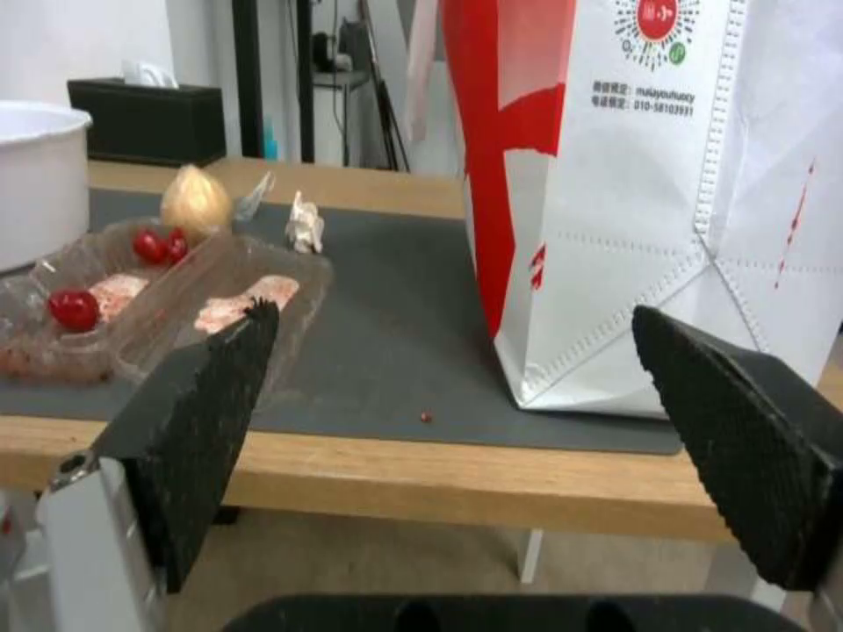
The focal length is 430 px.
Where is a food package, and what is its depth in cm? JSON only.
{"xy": [654, 141], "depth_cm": 25.0}
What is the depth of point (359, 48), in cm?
244.8
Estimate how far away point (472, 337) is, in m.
0.38
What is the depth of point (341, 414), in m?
0.29
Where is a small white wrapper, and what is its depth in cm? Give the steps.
Position in the image: (306, 226)
Edges: (288, 221), (324, 224)
Size in the image = √((324 − 288)² + (224 − 221)²) = 36 px
Actual size ≈ 4.1 cm
Depth = focal length × actual size / size in the image = 430 × 4.1 / 36 = 49.0 cm
